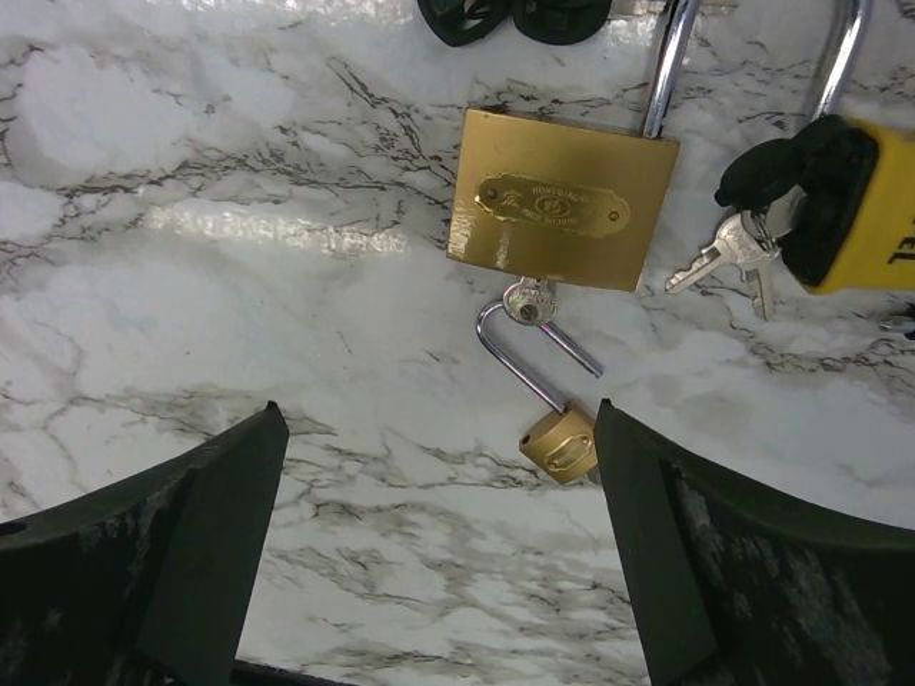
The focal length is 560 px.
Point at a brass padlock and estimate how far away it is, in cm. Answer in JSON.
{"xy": [558, 199], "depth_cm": 17.7}
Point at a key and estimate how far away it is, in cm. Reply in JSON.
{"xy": [732, 246], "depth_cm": 19.0}
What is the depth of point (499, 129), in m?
0.172
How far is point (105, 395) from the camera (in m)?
0.269
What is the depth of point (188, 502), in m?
0.096
